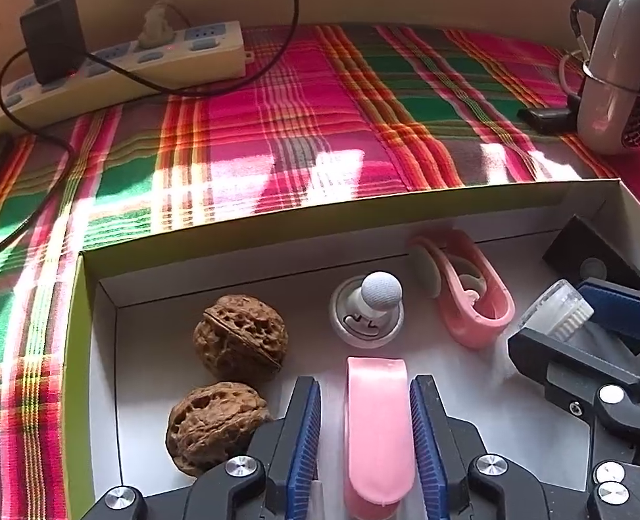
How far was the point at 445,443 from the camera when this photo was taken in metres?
0.081

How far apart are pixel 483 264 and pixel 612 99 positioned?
0.586 ft

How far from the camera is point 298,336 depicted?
0.471 ft

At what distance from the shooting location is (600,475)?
6.4 cm

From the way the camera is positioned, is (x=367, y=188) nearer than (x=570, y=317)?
No

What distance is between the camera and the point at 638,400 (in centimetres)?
8.4

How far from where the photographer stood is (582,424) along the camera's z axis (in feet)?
0.395

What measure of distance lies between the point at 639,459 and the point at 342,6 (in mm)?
432

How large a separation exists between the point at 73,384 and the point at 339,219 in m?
0.104

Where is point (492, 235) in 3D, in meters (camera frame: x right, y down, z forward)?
(0.077, -0.012, 0.170)

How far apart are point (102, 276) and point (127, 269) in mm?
11

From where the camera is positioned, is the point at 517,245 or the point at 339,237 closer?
the point at 339,237

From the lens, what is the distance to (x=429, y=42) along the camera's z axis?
35.4cm

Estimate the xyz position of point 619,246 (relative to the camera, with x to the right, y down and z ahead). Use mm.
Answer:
(152, -10, 166)

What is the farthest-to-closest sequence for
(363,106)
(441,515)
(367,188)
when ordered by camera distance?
(363,106)
(367,188)
(441,515)

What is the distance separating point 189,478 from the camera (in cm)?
11.0

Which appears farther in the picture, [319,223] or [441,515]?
[319,223]

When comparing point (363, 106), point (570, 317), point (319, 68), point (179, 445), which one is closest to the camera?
point (179, 445)

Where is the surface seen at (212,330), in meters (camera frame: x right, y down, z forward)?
(-0.033, 0.021, 0.120)

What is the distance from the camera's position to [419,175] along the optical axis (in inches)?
8.11

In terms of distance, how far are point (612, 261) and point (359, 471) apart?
13.0cm

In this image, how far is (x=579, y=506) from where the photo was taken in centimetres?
5.9

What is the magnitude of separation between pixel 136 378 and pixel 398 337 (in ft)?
0.319
